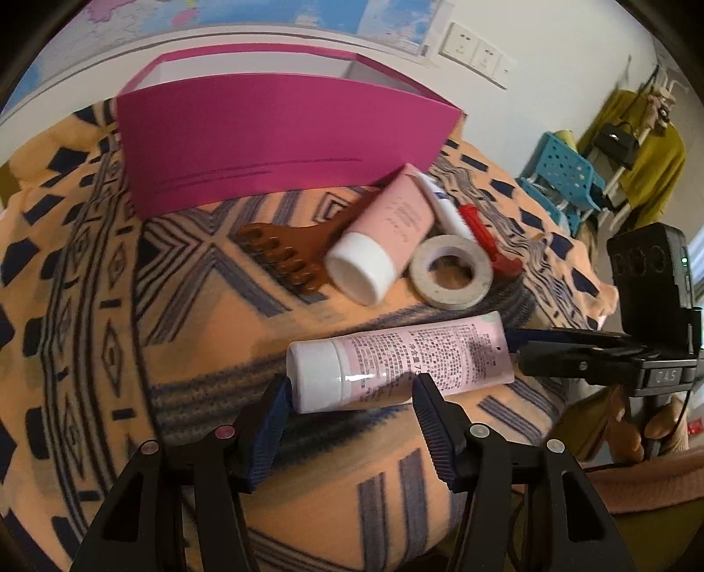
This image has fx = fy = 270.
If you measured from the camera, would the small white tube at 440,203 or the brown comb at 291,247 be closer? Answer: the brown comb
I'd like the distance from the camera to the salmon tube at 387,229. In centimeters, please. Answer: 16.8 cm
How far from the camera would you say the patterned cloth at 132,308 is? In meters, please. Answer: 0.122 m
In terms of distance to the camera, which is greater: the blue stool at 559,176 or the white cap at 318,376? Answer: the blue stool
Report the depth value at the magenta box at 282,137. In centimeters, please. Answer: 16.5 cm
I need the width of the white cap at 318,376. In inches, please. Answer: 0.9 in
